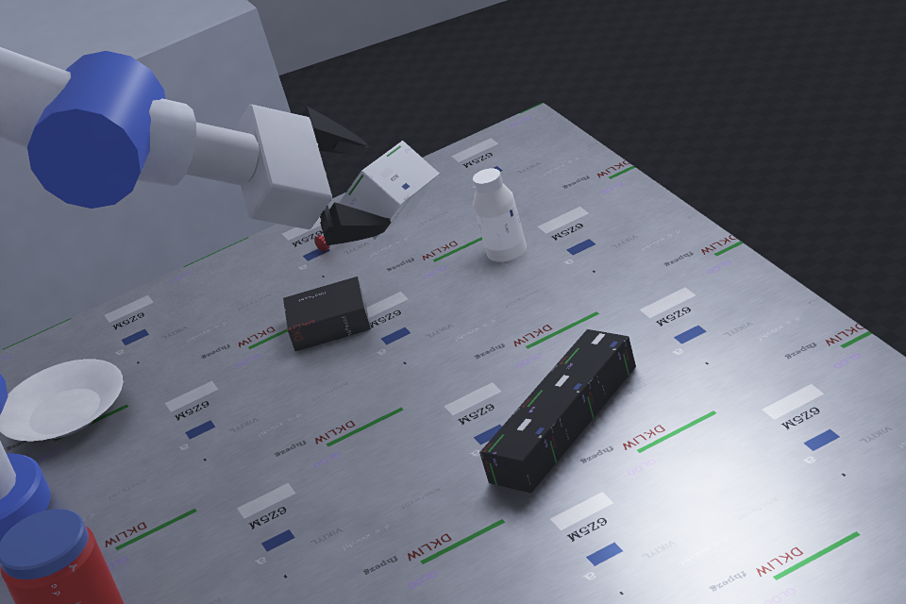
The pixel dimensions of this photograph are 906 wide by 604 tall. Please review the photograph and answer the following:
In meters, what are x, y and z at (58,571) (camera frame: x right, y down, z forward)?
(-0.339, 0.231, 1.716)

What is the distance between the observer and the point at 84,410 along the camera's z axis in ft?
6.983

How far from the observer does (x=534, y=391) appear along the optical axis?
189.6 centimetres

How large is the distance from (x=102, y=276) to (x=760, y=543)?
207.8 centimetres

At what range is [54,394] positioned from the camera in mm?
2169

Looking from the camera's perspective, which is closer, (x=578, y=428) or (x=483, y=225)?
(x=578, y=428)

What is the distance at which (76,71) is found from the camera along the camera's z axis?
1.607 m

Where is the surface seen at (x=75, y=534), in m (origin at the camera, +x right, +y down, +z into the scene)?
(-0.326, 0.201, 1.729)

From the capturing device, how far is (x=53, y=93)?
5.205 feet

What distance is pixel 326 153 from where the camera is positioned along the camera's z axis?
445.8cm

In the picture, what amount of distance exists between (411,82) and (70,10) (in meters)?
1.149

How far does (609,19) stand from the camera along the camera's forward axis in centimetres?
466.9

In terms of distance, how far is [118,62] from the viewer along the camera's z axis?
1615 mm

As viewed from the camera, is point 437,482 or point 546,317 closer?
point 437,482

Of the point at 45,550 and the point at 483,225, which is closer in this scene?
the point at 45,550

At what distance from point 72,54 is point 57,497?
1.638 m

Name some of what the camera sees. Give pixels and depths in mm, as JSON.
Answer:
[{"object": "plate", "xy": [60, 400], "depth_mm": 2156}, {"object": "box", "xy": [326, 313], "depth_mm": 2122}]

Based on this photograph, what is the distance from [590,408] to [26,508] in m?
0.563
